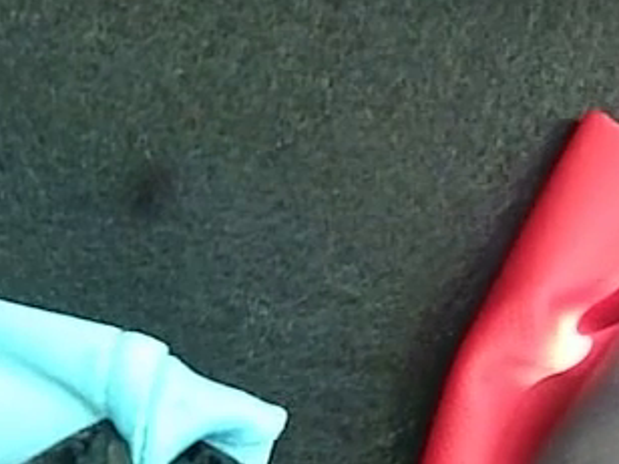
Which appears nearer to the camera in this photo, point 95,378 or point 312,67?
point 95,378

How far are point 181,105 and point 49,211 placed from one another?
3.1cm

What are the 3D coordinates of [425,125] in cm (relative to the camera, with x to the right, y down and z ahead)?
(2.1, -1.9, 17.5)

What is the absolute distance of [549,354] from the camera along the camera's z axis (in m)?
0.164

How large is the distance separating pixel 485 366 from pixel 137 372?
63mm

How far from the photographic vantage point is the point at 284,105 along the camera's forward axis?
0.169 meters

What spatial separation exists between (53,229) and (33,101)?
23 millimetres

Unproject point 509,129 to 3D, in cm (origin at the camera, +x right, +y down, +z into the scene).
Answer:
(3.6, -1.9, 17.8)

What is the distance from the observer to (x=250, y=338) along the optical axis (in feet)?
0.551

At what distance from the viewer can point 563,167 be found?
6.88 inches

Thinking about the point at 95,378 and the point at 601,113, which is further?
the point at 601,113

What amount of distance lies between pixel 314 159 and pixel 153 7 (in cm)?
4.0

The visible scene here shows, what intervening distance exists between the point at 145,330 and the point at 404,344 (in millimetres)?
49

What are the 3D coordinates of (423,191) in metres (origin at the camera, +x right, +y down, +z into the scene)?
(0.021, -0.007, 0.175)

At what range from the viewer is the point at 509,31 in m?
0.178

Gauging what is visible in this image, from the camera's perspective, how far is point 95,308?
0.531ft

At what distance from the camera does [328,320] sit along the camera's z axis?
171mm

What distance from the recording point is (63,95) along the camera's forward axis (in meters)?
0.160

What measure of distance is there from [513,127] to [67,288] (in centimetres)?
8.7

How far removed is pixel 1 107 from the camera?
0.158 meters
